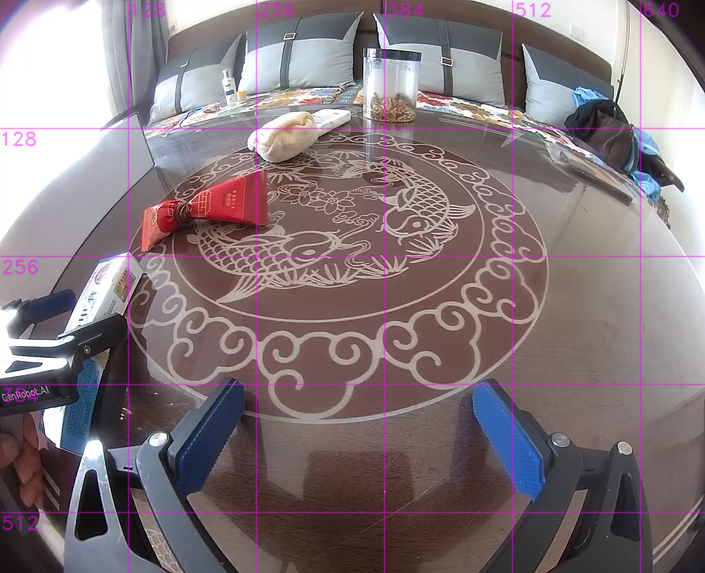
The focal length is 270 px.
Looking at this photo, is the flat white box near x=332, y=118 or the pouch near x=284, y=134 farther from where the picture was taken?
the flat white box

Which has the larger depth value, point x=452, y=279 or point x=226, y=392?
Farther: point x=452, y=279

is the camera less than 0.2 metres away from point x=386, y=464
Yes.

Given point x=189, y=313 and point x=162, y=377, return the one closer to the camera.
Point x=162, y=377, by the look of it.

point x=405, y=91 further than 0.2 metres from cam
Yes.

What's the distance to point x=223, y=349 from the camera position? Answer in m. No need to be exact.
I'd say 0.13 metres.

